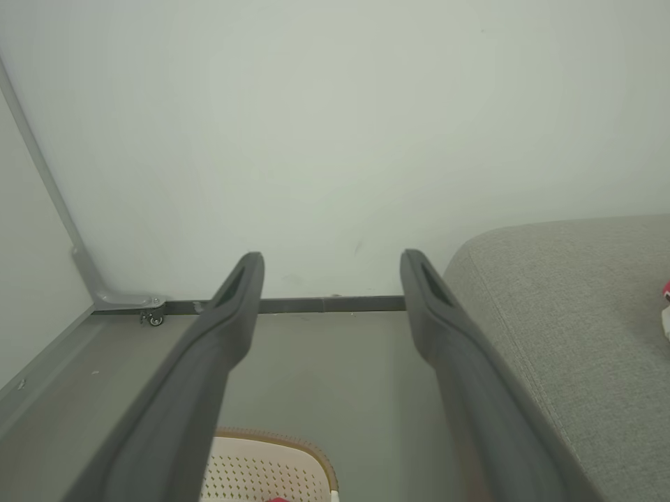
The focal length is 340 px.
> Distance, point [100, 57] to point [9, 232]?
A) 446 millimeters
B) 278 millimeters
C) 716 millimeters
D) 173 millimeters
A)
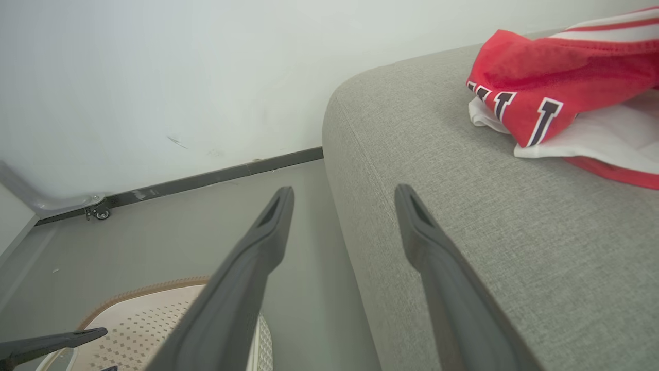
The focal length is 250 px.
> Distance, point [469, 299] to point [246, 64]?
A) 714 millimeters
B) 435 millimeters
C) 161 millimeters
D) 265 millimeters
A)
